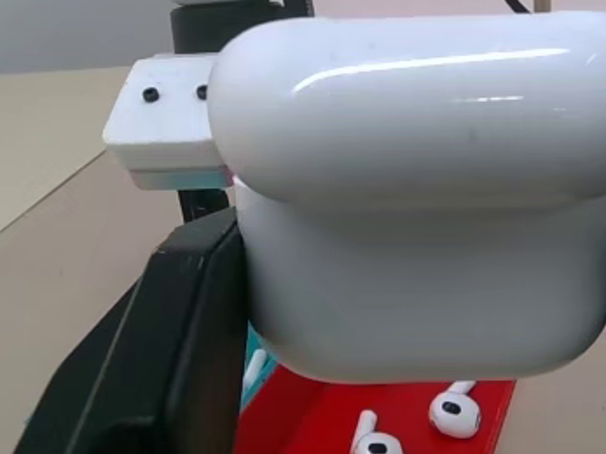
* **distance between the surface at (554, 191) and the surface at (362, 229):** 2.4 centimetres.
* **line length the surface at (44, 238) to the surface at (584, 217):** 40.8 centimetres.
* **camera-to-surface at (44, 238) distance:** 44.1 centimetres.
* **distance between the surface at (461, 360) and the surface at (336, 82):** 4.3 centimetres.
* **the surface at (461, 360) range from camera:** 9.2 centimetres.
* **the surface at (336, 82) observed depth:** 7.1 centimetres.
